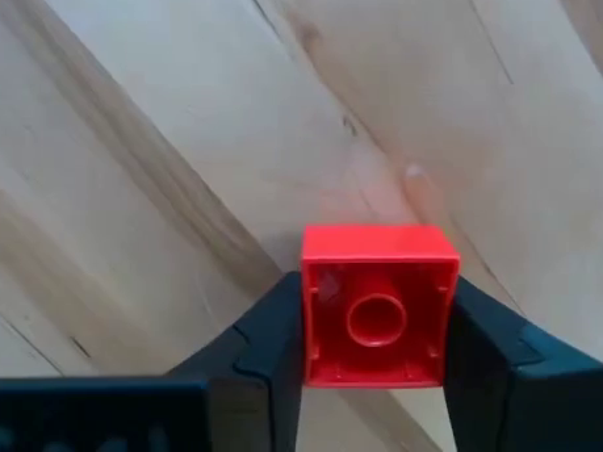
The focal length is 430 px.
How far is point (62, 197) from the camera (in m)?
0.107
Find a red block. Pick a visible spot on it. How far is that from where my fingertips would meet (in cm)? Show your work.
Where the fingertips would meet: at (366, 289), depth ≈ 10.9 cm
Red block: at (379, 268), depth ≈ 8.6 cm
Forward = object depth − fingertip depth = 8.6 − 10.9 = -2.3 cm
Right of the fingertips ≈ 0.0 cm
Down from the fingertips ≈ -0.8 cm
Total distance = √(forward² + right² + down²) = √((-2.3)² + 0.0² + (-0.8)²) = 2.4 cm
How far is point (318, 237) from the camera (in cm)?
9.4
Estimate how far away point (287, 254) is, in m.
0.108
